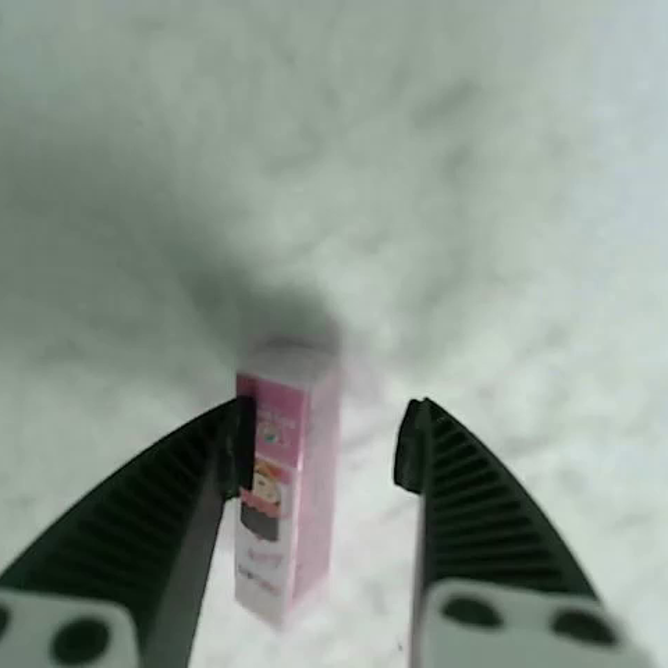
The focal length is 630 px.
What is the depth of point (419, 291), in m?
0.137
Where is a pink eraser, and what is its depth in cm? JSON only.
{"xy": [285, 518], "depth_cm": 13.3}
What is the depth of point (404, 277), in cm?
13.6
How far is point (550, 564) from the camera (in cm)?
8.8
